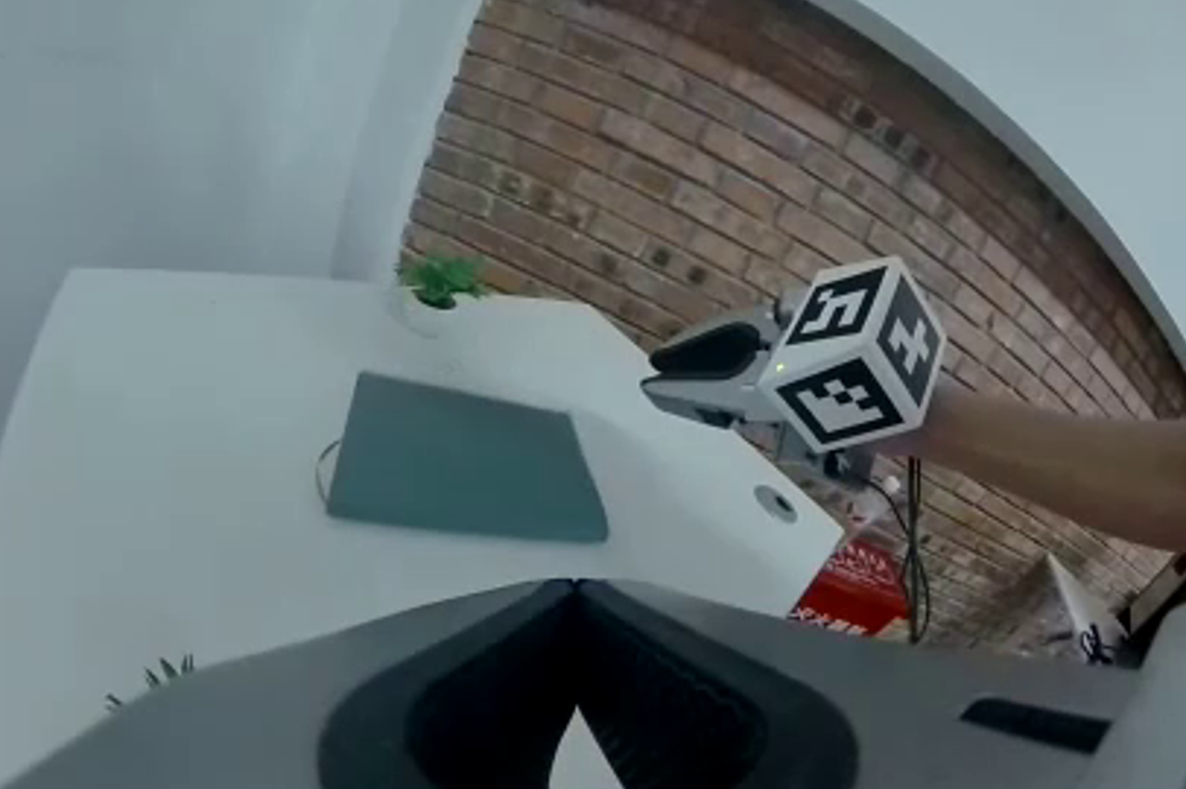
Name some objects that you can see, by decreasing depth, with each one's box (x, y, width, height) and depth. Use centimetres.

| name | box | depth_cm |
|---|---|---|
| red bag | [792, 538, 119, 99] | 82.8 |
| green potted plant | [400, 257, 85, 79] | 48.4 |
| dark green laptop | [327, 371, 281, 173] | 33.2 |

